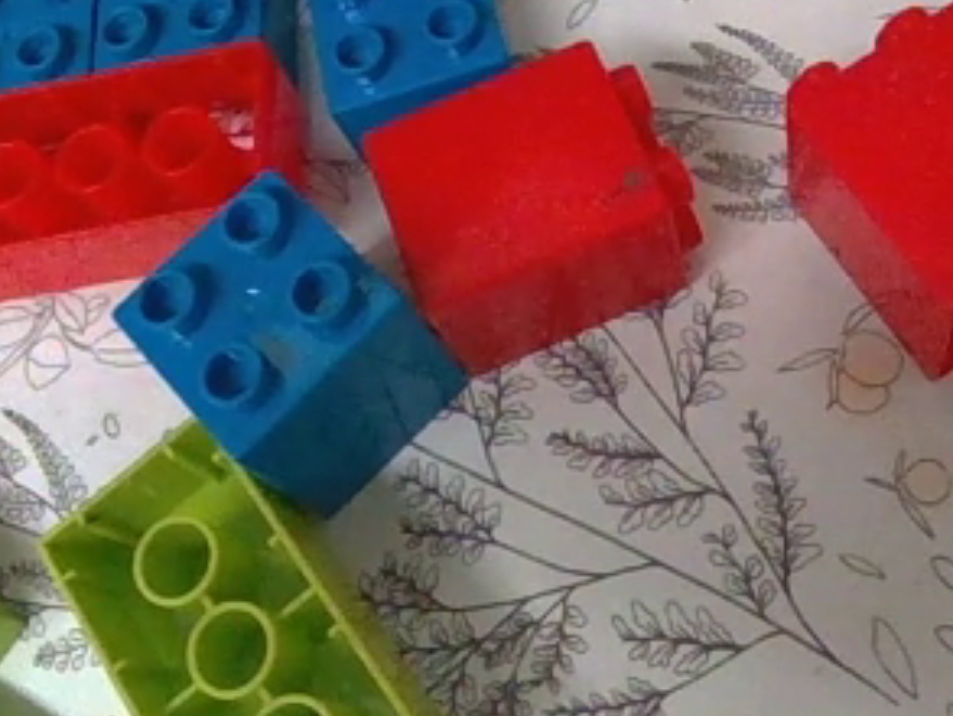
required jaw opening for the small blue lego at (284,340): 3.1 cm.
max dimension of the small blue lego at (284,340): 4.8 cm.
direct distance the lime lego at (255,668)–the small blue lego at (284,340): 4.9 cm.
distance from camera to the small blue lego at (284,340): 17.5 cm.
